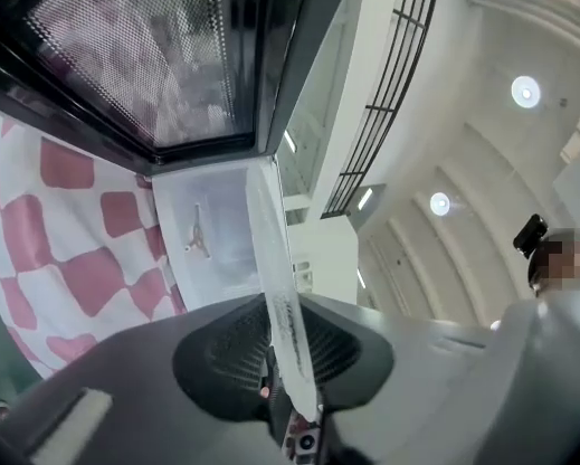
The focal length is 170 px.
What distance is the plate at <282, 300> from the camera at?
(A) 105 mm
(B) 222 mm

(A)

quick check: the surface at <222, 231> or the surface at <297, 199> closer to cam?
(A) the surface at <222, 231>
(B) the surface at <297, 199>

(A)

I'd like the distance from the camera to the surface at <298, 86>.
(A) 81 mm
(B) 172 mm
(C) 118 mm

(C)

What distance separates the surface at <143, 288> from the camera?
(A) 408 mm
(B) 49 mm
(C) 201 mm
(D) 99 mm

(C)

